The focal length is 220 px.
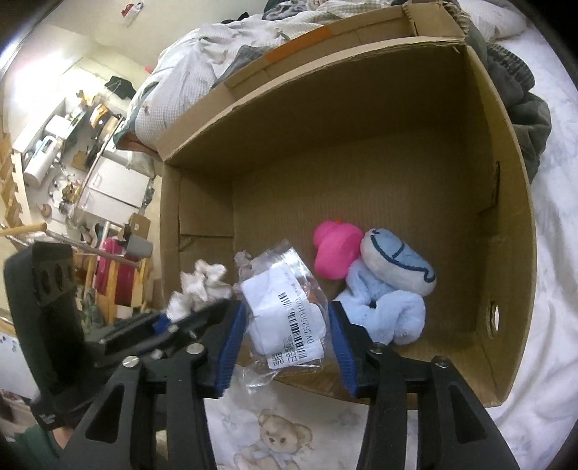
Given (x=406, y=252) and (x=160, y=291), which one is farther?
(x=160, y=291)

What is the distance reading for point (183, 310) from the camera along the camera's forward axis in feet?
0.47

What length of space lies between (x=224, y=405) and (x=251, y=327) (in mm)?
225

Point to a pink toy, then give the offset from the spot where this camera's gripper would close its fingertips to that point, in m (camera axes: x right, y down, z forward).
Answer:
(335, 253), offset (0.035, -0.034, 0.036)

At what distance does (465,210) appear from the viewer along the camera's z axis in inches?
5.26

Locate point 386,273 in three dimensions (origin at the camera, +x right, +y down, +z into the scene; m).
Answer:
(0.067, 0.016, 0.140)

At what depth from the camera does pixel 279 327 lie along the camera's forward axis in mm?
111

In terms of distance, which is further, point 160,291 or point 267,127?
point 160,291

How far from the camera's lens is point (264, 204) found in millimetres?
255

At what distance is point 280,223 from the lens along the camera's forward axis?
24.2cm

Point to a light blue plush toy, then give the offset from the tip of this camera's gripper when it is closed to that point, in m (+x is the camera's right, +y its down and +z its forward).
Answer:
(386,307), offset (0.059, -0.002, -0.007)

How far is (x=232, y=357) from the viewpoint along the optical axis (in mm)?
83

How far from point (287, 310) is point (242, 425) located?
0.23 m

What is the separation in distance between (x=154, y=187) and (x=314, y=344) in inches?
110.07

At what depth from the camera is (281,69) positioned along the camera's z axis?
23.3cm

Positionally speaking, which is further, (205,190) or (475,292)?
(205,190)

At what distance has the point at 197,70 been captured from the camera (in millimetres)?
385

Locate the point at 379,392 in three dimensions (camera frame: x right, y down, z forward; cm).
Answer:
(2.8, 4.4, 5.4)

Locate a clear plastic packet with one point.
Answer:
(285,314)

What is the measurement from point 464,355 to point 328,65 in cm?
20.3
